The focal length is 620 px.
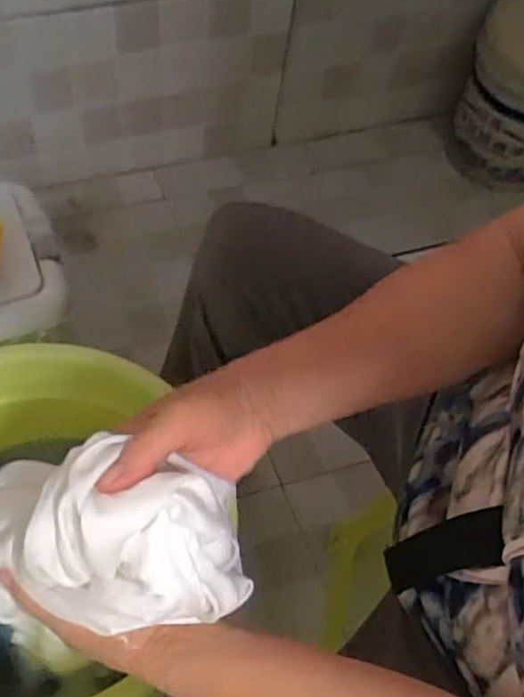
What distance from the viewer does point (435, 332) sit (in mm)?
386

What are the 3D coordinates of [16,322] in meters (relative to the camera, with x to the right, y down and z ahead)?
(-0.245, -0.024, 0.615)

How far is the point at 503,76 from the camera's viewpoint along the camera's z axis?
109.9 cm

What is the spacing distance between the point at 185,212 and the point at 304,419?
2.796ft

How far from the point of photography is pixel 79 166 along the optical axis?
3.835ft

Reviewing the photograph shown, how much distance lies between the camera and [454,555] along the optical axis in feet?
1.20

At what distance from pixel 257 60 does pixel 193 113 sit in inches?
5.34

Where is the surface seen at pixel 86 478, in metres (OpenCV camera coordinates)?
(-0.086, 0.064, 0.293)

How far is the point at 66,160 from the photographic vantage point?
1155 mm

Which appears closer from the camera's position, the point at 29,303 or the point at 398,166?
the point at 29,303

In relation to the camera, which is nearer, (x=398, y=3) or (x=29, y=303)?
(x=29, y=303)

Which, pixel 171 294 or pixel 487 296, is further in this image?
pixel 171 294

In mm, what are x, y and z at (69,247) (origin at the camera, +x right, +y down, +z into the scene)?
(-338, -170, 1106)

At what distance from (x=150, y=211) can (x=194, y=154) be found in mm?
160

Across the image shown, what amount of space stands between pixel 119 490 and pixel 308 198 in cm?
103.3

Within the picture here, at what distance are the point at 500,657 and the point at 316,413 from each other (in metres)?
0.17

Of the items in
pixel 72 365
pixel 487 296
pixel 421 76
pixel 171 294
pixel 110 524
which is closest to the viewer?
pixel 110 524

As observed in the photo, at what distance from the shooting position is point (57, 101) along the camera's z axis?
3.554 ft

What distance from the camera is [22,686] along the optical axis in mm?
544

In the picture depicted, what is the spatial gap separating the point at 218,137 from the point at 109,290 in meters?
0.38

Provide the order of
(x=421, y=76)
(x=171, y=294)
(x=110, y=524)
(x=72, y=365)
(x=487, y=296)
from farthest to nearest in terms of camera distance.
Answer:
(x=421, y=76) > (x=171, y=294) > (x=72, y=365) > (x=487, y=296) > (x=110, y=524)

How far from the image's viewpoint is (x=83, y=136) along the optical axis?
1.14m

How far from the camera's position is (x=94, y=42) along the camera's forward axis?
1.03 meters
